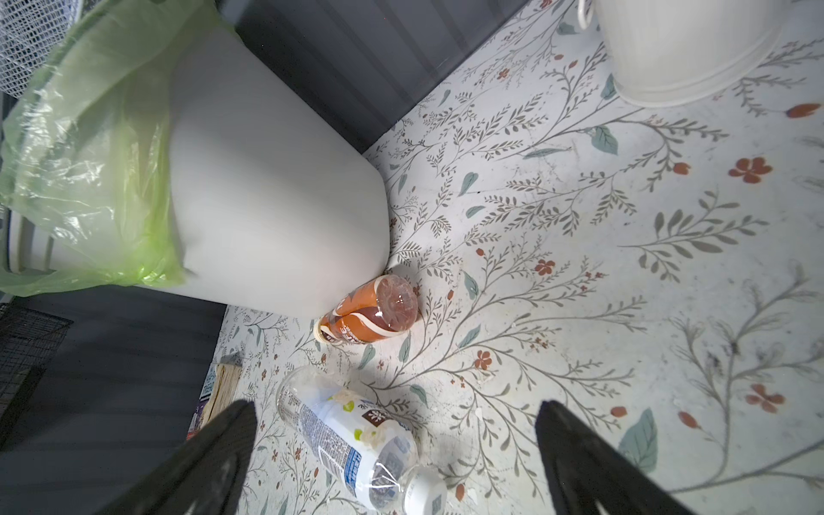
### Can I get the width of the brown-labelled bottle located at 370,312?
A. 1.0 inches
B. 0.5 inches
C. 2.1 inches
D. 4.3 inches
C

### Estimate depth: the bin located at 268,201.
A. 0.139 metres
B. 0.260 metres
B

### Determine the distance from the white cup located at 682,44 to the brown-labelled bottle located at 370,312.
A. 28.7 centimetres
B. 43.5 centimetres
A

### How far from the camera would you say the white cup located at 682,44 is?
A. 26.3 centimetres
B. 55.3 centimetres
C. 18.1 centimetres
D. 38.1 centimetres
C

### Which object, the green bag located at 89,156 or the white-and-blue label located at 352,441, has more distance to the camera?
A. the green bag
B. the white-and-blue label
B

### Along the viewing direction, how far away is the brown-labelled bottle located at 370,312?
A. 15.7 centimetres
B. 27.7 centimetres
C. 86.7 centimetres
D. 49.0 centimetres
B

